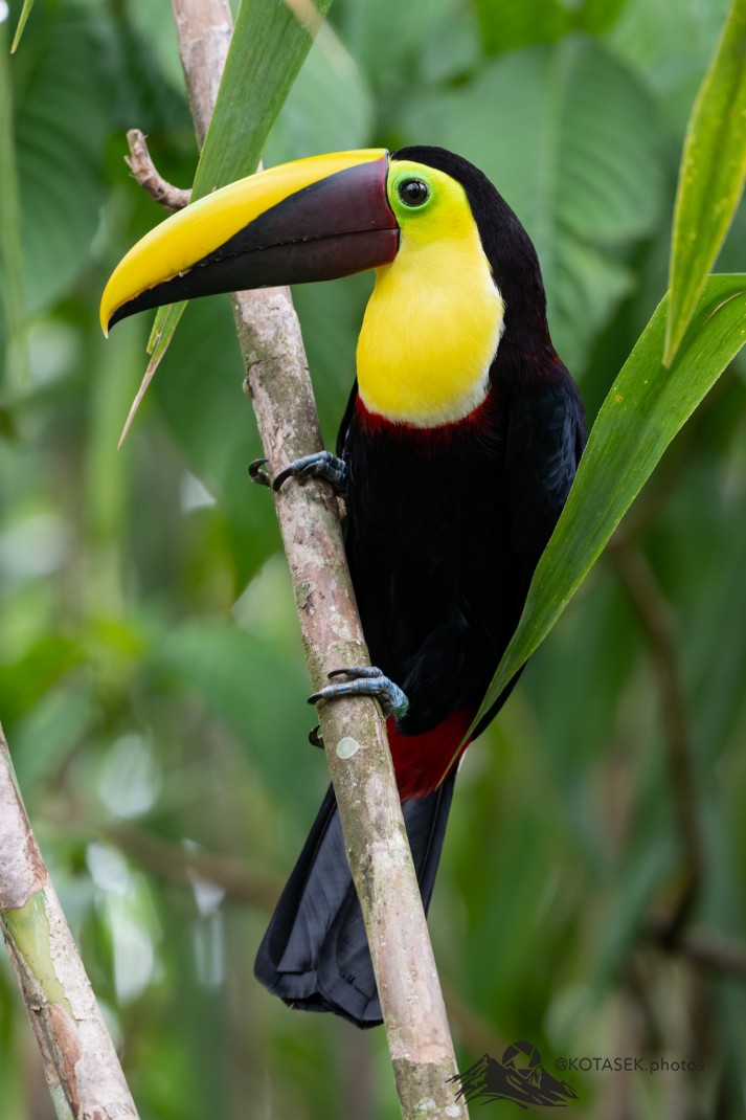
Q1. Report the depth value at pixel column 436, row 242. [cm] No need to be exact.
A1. about 99cm

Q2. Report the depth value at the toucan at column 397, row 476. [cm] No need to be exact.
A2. about 103cm

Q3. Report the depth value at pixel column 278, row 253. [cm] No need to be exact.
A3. about 94cm

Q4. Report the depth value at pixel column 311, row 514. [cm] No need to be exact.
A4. about 94cm

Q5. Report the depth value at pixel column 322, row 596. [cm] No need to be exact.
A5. about 90cm

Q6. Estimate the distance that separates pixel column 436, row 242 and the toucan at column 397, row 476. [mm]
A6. about 121mm

